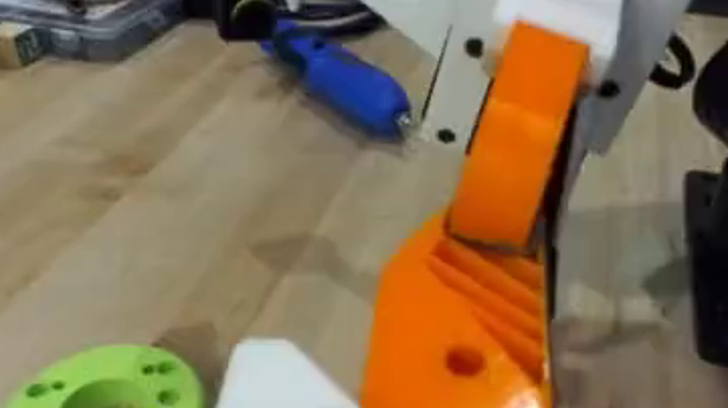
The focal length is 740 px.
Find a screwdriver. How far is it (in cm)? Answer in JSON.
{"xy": [342, 81], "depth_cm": 58.5}
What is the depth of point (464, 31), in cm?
23.9
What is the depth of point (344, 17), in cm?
73.1
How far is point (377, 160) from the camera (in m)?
0.561
